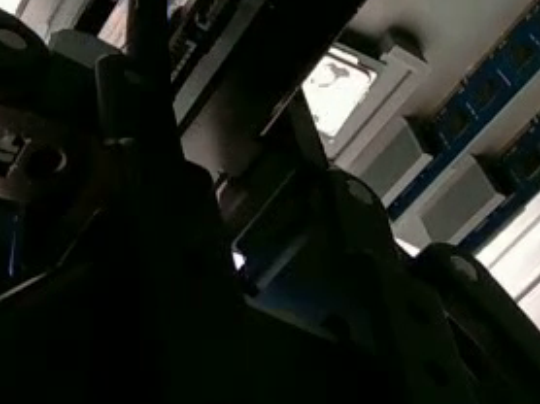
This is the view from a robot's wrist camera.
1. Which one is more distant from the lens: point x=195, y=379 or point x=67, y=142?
Point x=67, y=142.
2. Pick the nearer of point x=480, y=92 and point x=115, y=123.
Point x=115, y=123.
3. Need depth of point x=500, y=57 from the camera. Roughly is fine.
29 cm.
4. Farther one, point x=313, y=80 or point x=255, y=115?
Point x=313, y=80.
